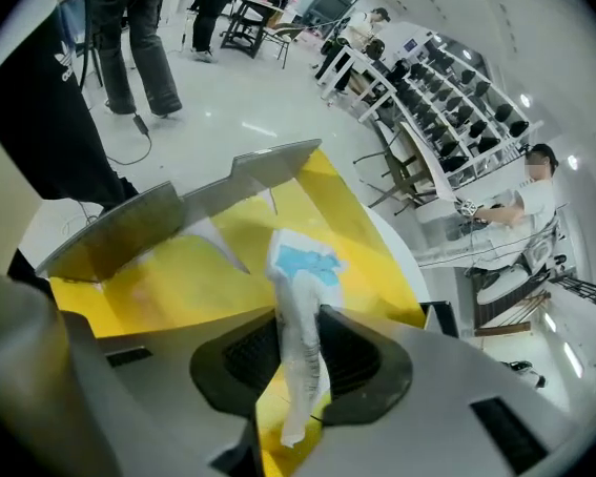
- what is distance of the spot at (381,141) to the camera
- 2.22 metres
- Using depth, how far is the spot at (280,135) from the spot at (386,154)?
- 1.02 metres
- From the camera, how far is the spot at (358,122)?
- 2.03 metres
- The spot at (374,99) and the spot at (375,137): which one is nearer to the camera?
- The spot at (375,137)
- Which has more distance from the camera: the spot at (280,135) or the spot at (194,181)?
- The spot at (280,135)
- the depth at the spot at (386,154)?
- 1.29 metres
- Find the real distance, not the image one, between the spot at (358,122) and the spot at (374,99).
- 1.53 metres
